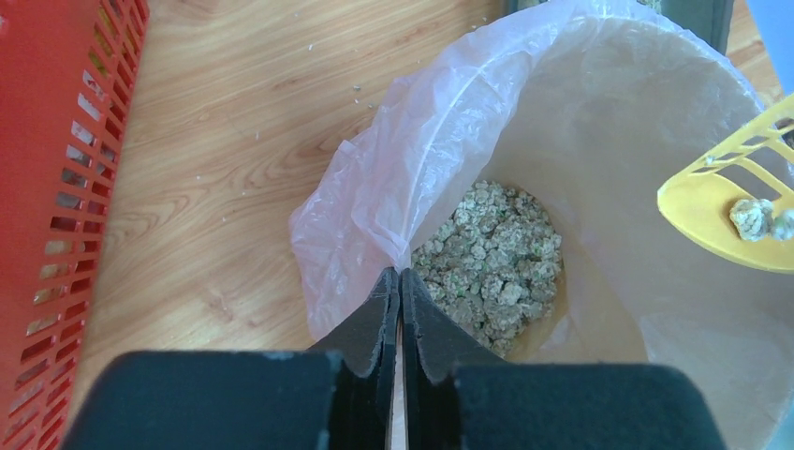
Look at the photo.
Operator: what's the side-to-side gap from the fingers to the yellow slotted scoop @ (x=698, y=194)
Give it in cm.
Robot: 12 cm to the right
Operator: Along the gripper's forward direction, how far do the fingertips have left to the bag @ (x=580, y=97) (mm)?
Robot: Roughly 141 mm
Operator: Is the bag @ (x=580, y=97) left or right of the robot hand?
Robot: Right
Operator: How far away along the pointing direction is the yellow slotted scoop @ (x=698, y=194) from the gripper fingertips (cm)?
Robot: Roughly 4 cm
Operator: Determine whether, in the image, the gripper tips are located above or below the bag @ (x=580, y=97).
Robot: Below
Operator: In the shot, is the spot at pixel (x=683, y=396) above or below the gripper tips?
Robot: Below
